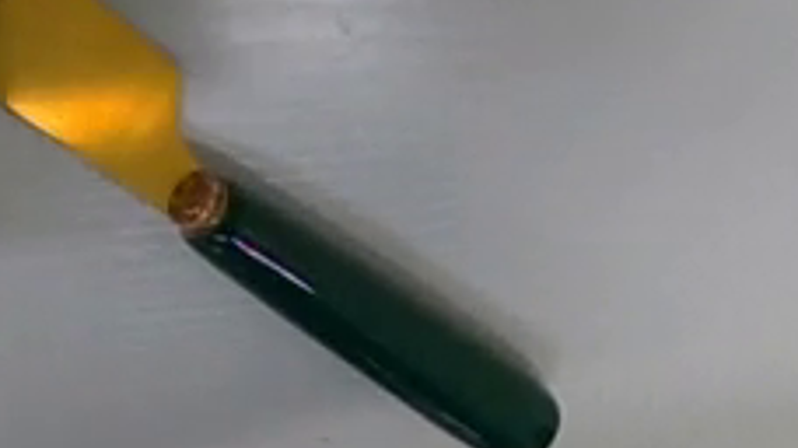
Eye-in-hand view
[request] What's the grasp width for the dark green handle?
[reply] Close to 1.3 centimetres.
